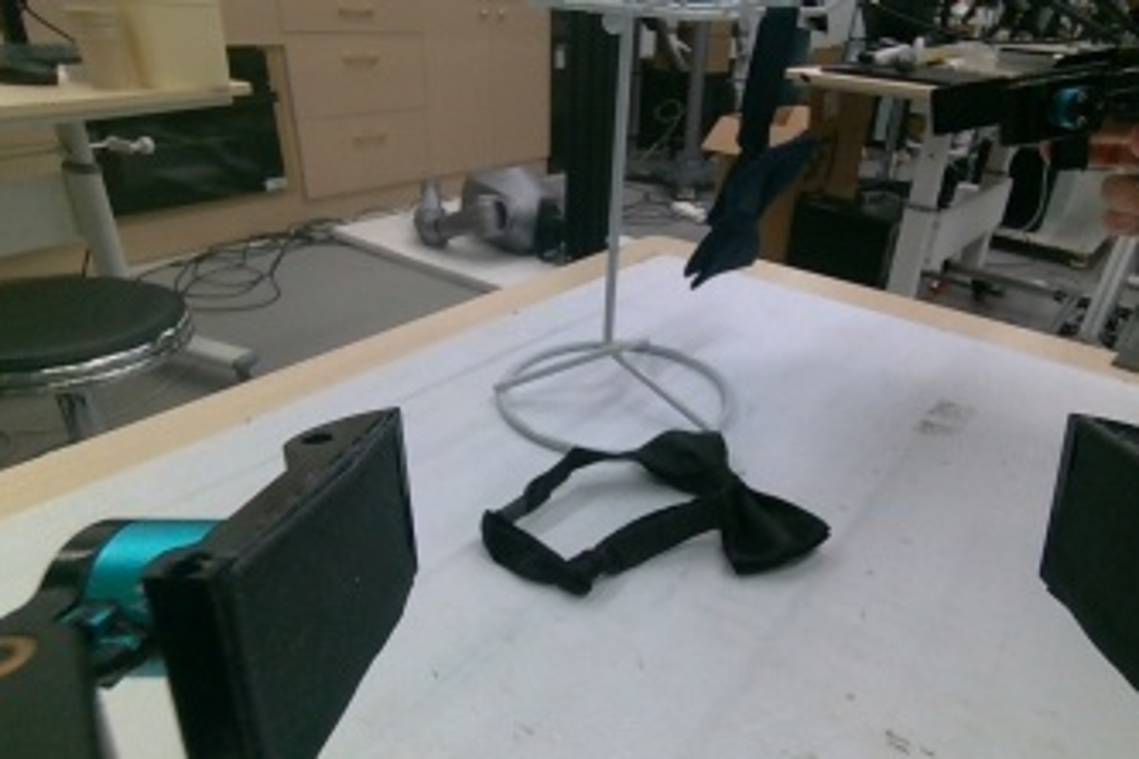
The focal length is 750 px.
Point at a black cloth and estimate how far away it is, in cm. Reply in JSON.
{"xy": [771, 531], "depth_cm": 31.9}
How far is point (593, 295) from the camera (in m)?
0.574
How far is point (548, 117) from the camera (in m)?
3.363
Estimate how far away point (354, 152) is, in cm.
270.3
